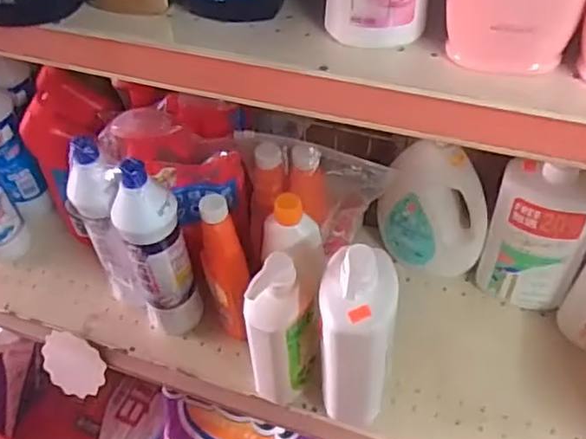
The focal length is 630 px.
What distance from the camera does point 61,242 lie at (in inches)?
35.61

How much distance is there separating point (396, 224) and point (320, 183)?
132 millimetres

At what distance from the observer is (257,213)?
0.796m

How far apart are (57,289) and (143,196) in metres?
0.316

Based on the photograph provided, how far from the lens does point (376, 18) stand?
455mm

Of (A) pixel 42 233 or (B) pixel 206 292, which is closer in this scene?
(B) pixel 206 292

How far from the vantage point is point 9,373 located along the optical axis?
1.106 m

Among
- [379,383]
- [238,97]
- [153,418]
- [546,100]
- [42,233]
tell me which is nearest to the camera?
[546,100]

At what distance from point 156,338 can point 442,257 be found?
384mm

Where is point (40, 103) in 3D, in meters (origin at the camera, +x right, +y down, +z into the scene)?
(-0.302, -0.139, 0.735)

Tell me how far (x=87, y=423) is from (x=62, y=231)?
16.54 inches

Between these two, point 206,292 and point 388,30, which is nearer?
point 388,30

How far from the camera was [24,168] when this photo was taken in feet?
2.901

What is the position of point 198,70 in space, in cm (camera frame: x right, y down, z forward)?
(-8.3, -13.1, 54.5)

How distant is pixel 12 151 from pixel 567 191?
2.322ft

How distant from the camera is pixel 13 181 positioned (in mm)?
874

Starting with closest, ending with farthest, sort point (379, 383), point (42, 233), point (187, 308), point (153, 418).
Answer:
point (379, 383), point (187, 308), point (42, 233), point (153, 418)

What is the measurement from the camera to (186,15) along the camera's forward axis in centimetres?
52.4

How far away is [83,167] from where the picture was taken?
2.235 ft

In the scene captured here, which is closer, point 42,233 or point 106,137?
point 106,137

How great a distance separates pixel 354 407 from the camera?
69.0cm

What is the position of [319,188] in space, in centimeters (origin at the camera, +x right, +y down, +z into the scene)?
(3.1, -3.7, 75.2)

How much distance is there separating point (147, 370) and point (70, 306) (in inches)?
6.33
